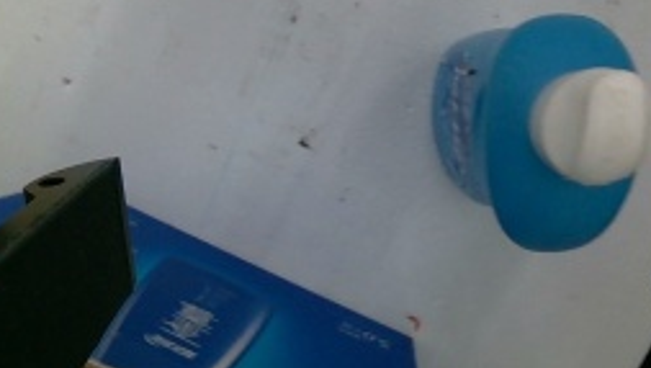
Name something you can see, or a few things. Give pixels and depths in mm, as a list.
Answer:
- bottle (551, 129): 156 mm
- box (250, 361): 256 mm

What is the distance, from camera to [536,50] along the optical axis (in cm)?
17.5

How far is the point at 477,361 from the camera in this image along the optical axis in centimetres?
36.5

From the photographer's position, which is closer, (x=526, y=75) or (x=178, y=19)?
(x=526, y=75)

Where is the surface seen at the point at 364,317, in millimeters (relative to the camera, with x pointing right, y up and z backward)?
(25, -86, -360)

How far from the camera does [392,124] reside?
0.344 metres

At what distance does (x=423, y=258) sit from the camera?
356 mm

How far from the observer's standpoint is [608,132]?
0.473ft

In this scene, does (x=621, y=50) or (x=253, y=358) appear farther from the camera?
(x=253, y=358)

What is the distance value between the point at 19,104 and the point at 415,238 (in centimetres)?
26.8

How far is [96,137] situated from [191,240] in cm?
9.0

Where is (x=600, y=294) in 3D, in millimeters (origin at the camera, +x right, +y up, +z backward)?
(176, -71, -351)

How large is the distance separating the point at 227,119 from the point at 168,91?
0.041 meters

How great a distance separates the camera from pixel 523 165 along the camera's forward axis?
17.8 centimetres

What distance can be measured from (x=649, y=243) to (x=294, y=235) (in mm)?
224

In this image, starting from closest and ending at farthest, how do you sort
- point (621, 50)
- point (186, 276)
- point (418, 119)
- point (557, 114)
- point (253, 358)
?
point (557, 114)
point (621, 50)
point (253, 358)
point (186, 276)
point (418, 119)

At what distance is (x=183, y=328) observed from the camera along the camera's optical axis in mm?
258

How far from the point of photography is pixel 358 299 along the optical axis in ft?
1.193
